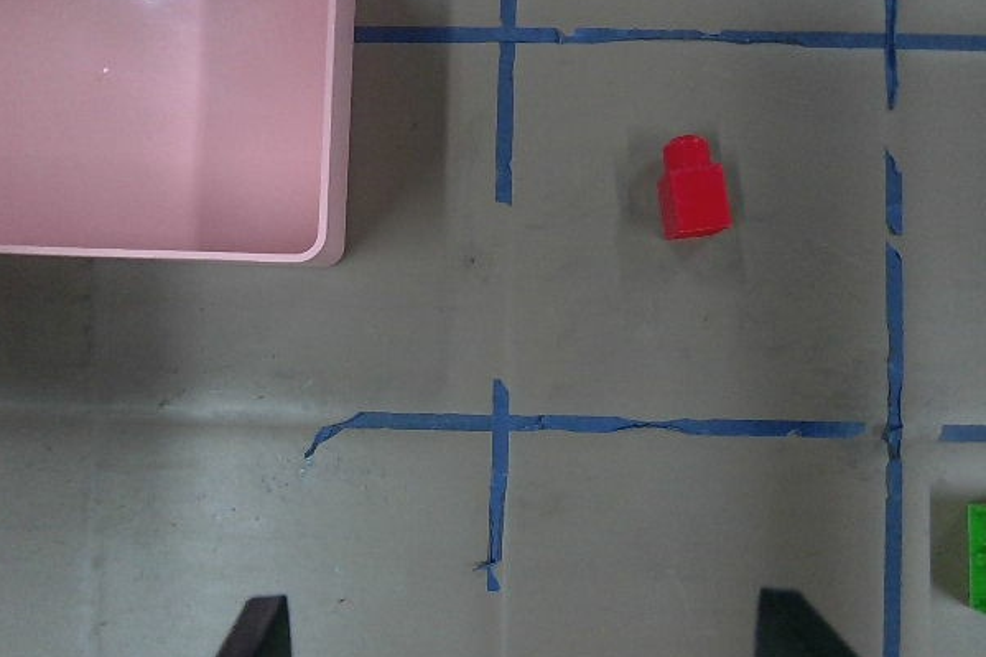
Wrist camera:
how far is the hand from the red block at (690, 190) at the finger tips
In millimetres, please. Just the number. 331
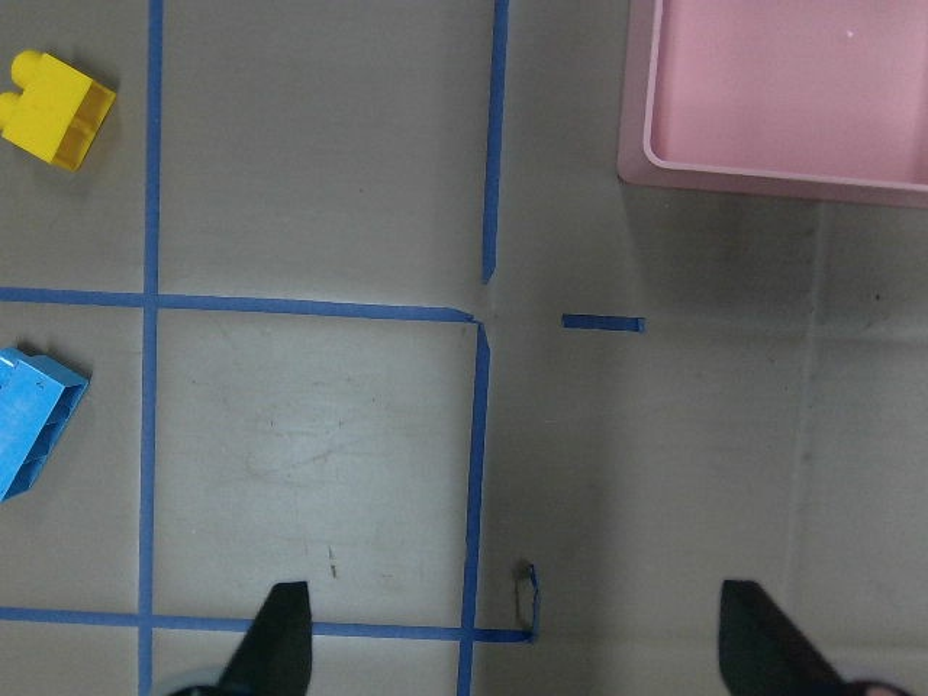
how far is the hand from the yellow block at (57, 109) at the finger tips
In millimetres, please. Just the number. 449
